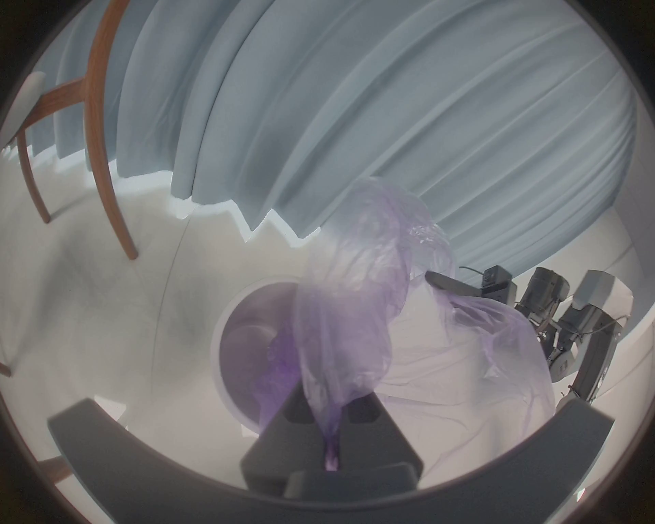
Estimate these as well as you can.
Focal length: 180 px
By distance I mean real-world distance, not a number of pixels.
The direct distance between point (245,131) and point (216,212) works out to 27.4cm.
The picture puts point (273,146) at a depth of 36.7cm.
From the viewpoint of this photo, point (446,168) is 43.0cm away.
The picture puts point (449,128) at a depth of 36.9cm.
